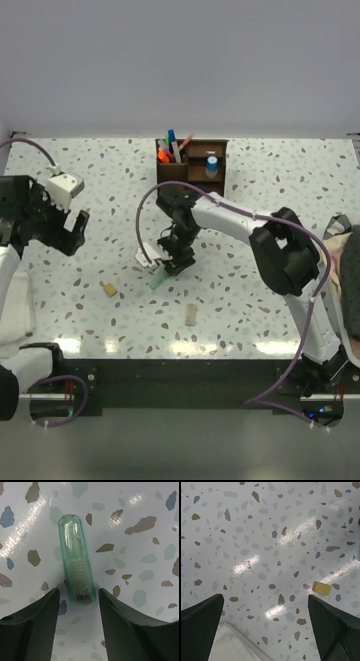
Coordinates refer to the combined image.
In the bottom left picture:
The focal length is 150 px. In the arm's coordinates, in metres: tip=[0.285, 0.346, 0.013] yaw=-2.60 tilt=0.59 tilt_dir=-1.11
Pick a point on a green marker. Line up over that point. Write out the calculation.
Green marker: at (76, 564)
Where the gripper would land: (78, 591)
Error right in the image: about -0.002 m
Error up in the image: about 0.029 m
Image right, in the arm's axes = (cos(yaw), sin(yaw)) = (cos(-2.60), sin(-2.60)) = (-0.857, -0.516)
Image up, in the arm's axes = (-sin(yaw), cos(yaw)) = (0.516, -0.857)
Move = error right * image right + error up * image up = -0.002 * (-0.857, -0.516) + 0.029 * (0.516, -0.857) = (0.017, -0.024) m
Target = tip + move = (0.285, 0.346) + (0.017, -0.024) = (0.302, 0.322) m
Length of the move = sqrt(0.017^2 + (-0.024)^2) = 0.029 m
Lined up already (within 0.02 m)? 0.029 >= 0.02, so no
